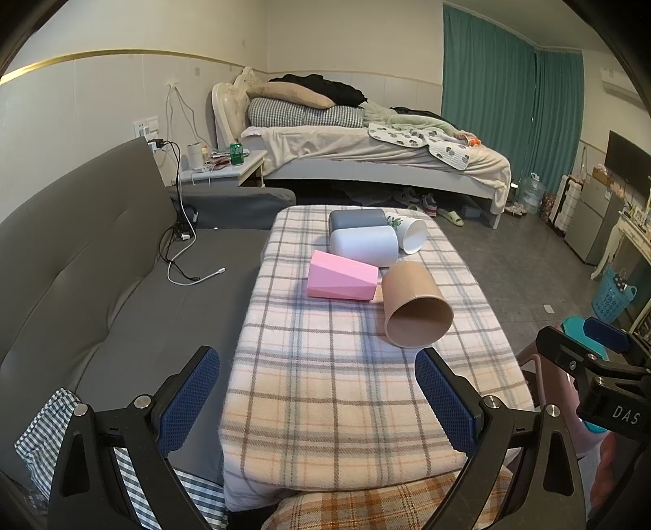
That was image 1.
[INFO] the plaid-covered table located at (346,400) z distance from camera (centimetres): 25.2
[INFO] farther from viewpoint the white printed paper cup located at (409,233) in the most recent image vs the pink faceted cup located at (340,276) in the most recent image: white printed paper cup
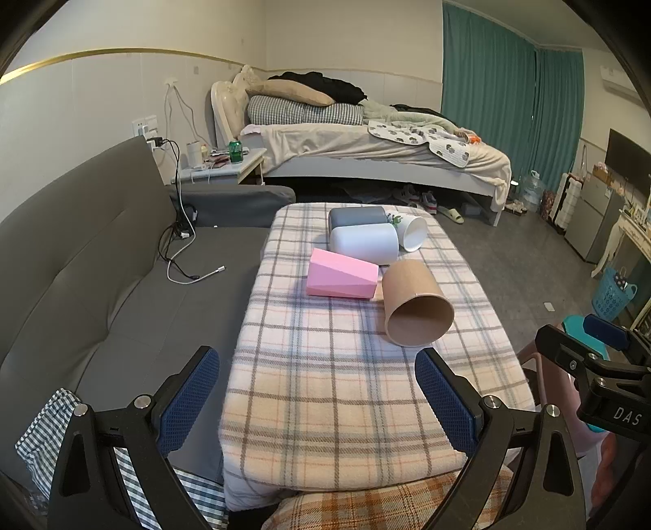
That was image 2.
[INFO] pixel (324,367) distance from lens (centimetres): 28.3
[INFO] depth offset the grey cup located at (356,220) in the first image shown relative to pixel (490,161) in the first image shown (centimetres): -87.4
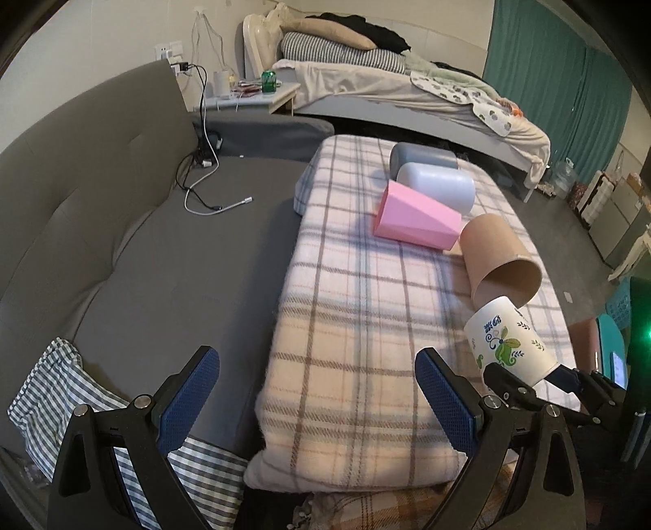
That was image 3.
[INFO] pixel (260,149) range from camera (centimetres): 79.3
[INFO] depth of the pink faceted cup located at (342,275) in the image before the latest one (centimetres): 33.6
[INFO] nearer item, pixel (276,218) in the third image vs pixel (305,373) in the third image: pixel (305,373) in the third image
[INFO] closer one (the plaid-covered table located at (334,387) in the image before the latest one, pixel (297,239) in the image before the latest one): plaid-covered table located at (334,387) in the image before the latest one
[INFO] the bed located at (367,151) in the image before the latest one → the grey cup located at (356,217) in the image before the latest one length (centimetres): 124.1
